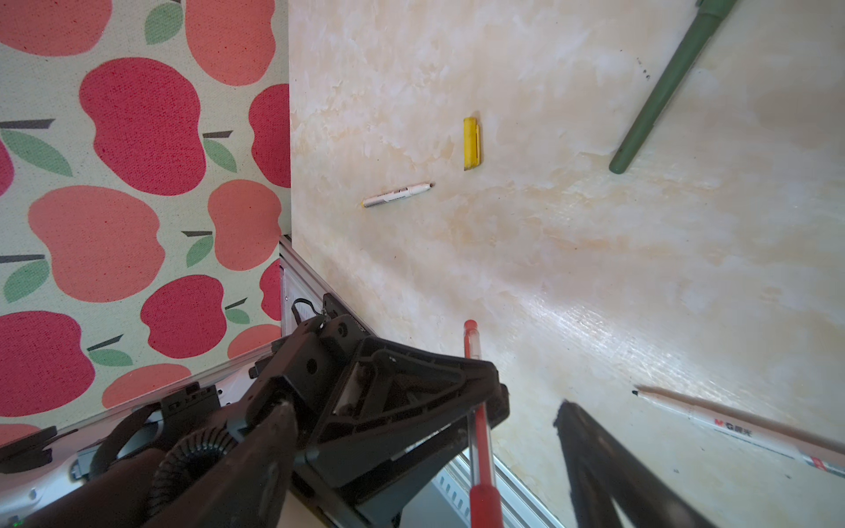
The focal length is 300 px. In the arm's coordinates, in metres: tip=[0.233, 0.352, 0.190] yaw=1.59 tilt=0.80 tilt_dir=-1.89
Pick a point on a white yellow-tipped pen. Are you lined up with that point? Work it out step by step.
White yellow-tipped pen: pixel (395, 194)
Going straight down, the gripper lands at: (594, 287)
Error right in the image ≈ -0.216 m
Error up in the image ≈ 0.058 m
Image right, in the arm's axes = (cos(yaw), sin(yaw)) = (cos(1.59), sin(1.59)) = (-0.019, 1.000)
Image up, in the arm's axes = (-sin(yaw), cos(yaw)) = (-1.000, -0.019)
Move = error right × image right + error up × image up = -0.216 × (-0.019, 1.000) + 0.058 × (-1.000, -0.019) = (-0.054, -0.217) m
New position = tip + move = (0.233, 0.352) + (-0.054, -0.217) = (0.179, 0.135) m
Length of the move = √((-0.054)² + (-0.217)²) = 0.224 m
Lined up (within 0.02 m)? 0.224 ≥ 0.02, so no
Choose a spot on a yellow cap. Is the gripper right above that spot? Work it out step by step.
Yellow cap: pixel (472, 144)
Going straight down, the gripper lands at: (594, 287)
Error right in the image ≈ -0.109 m
Error up in the image ≈ 0.102 m
Image right, in the arm's axes = (cos(yaw), sin(yaw)) = (cos(1.59), sin(1.59)) = (-0.019, 1.000)
Image up, in the arm's axes = (-sin(yaw), cos(yaw)) = (-1.000, -0.019)
Move = error right × image right + error up × image up = -0.109 × (-0.019, 1.000) + 0.102 × (-1.000, -0.019) = (-0.100, -0.111) m
New position = tip + move = (0.233, 0.352) + (-0.100, -0.111) = (0.133, 0.241) m
Length of the move = √((-0.100)² + (-0.111)²) = 0.149 m
Lined up (within 0.02 m)? 0.149 ≥ 0.02, so no
